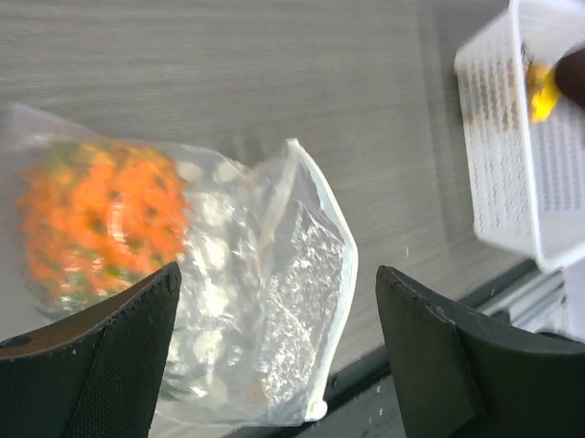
1. Which is nearer to the camera, would you say: pixel (373, 261) or pixel (124, 77)? Tell me briefly.
Pixel (124, 77) is closest.
2. How far is pixel (128, 403) located from pixel (110, 283)? Round it. Tell me briefly.
~14 cm
3. Can you tell how far pixel (128, 403) is from the camera? Round it. Tell me briefly.
The camera is 10 cm from pixel (128, 403).
4. What depth does the camera see pixel (511, 222) at? Round it. Tell me briefly.
Looks like 49 cm.
5. Say which is nearer to the lens: pixel (110, 283) or pixel (205, 135). Tell me briefly.
Pixel (110, 283) is closer to the camera.
6. Range to pixel (413, 309)? Round it. Tell me briefly.
That's 11 cm.
